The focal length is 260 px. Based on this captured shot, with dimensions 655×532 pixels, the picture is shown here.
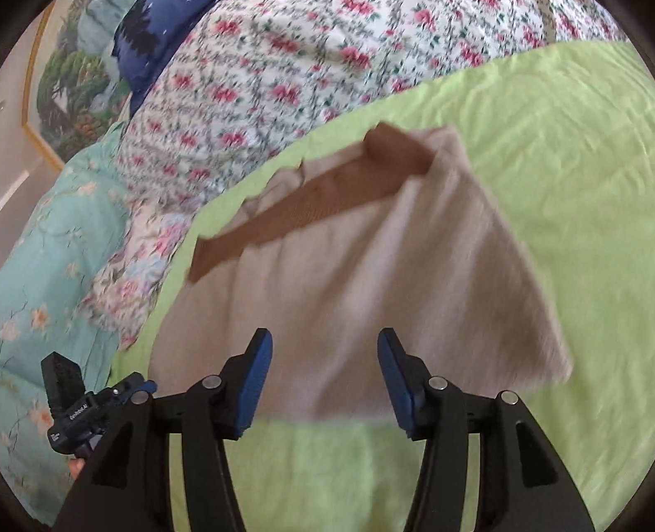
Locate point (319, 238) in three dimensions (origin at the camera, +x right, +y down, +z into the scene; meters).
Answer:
(-0.007, -0.026, 0.243)

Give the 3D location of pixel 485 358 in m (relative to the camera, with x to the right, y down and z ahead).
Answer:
(0.081, 0.047, 0.105)

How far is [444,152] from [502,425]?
0.238 meters

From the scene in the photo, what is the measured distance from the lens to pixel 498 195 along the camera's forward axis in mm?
160

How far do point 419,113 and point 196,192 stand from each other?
562 millimetres

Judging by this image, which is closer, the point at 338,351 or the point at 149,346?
the point at 338,351

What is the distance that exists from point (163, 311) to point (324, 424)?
1.570 ft

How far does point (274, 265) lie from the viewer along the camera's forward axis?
255mm

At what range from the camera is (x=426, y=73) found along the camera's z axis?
12.24 inches

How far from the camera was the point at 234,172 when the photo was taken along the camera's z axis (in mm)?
529

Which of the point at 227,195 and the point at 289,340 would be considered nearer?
the point at 289,340

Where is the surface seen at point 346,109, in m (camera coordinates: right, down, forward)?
(0.035, -0.280, 0.392)

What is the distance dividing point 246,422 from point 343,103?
0.467 meters

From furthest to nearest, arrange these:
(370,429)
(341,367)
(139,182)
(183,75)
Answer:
(139,182) → (183,75) → (341,367) → (370,429)

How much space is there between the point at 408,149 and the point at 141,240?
2.173 feet

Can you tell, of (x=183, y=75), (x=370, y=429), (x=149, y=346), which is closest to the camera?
(x=370, y=429)

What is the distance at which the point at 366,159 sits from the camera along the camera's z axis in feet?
0.874

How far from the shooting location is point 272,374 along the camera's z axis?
0.647ft

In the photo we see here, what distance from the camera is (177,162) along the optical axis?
48.7 cm

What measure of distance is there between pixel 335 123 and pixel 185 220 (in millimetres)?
476

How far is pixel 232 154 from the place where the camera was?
19.03 inches

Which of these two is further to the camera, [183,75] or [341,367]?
[183,75]

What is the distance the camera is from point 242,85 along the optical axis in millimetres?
354
